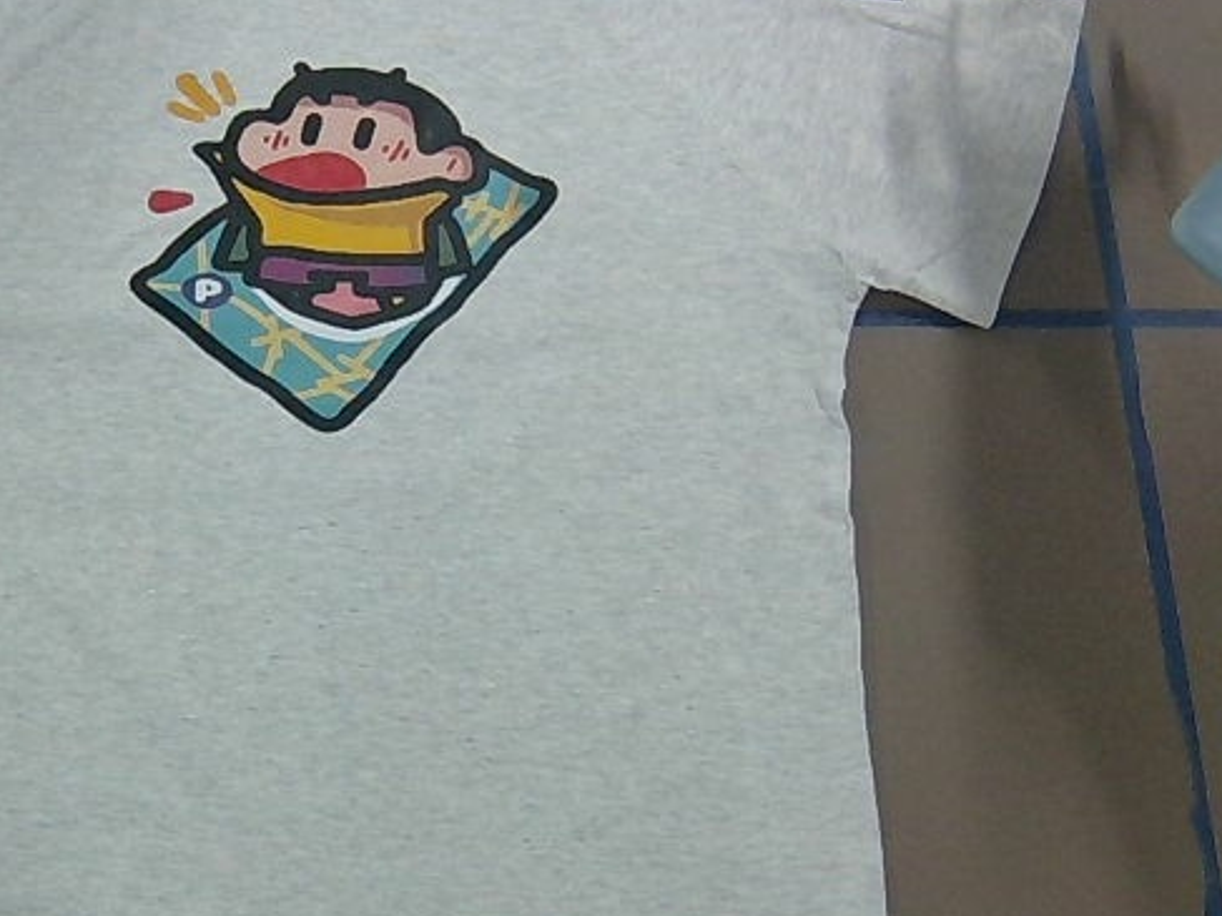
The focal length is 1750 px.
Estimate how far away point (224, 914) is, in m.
0.79
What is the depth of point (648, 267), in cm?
90.2
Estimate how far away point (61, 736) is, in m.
0.82
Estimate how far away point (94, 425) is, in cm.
87.2
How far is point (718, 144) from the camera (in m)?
0.93
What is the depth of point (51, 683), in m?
0.83
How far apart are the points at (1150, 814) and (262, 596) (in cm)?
42.8
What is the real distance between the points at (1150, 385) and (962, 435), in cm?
10.2
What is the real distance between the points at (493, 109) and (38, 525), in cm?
32.9
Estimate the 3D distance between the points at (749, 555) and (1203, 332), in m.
0.27
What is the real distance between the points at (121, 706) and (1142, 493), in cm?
51.0
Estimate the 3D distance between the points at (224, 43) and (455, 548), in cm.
31.6
